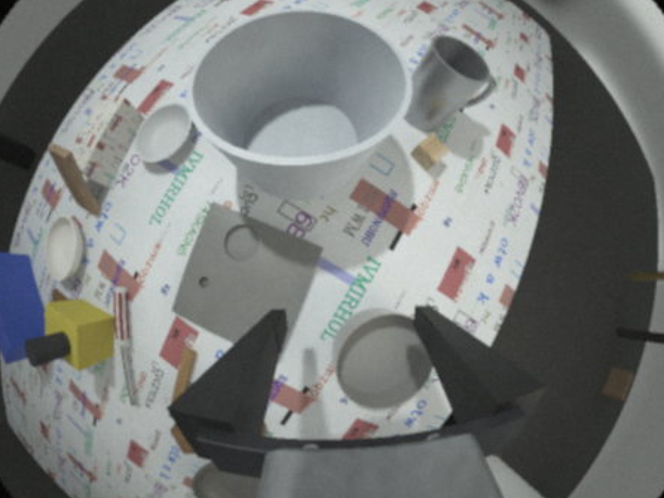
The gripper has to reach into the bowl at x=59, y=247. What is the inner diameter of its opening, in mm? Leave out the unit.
76

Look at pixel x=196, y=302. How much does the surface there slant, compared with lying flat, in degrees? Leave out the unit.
0

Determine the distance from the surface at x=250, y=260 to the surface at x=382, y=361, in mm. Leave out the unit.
161

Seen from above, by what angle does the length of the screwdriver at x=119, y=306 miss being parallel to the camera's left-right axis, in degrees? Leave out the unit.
87

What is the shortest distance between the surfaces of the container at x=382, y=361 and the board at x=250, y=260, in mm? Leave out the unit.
42

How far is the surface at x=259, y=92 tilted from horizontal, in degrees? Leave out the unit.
84

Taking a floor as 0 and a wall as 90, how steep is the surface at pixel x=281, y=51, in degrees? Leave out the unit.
84

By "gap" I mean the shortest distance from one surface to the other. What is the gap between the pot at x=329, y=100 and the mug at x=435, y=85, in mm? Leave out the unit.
50

